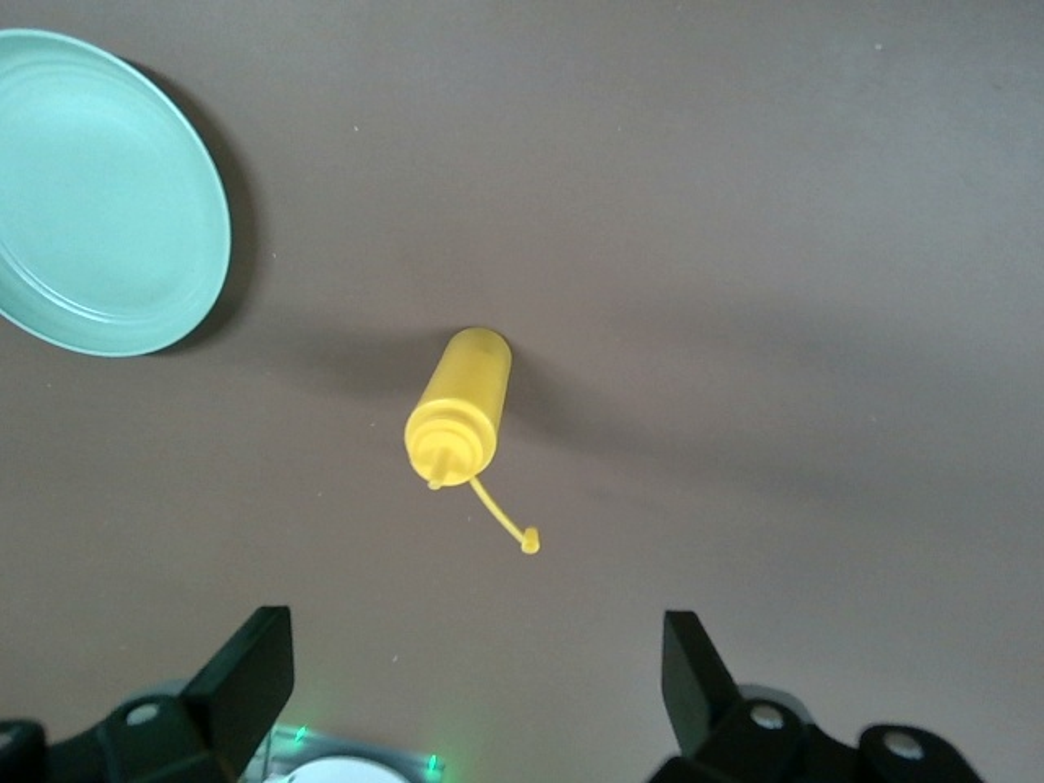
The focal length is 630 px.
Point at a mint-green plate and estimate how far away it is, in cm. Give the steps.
Position in the image: (115, 207)
Edges: (115, 57), (115, 354)
Size in pixels = 354 - 57 = 297 px
Real size ≈ 19.1 cm
Distance = focal length * real size / size in pixels = 630 * 19.1 / 297 = 40.5 cm
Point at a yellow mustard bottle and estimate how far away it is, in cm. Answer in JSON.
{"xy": [454, 420], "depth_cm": 31.4}
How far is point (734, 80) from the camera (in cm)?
37.6
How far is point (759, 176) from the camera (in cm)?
39.6
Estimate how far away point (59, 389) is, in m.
0.479
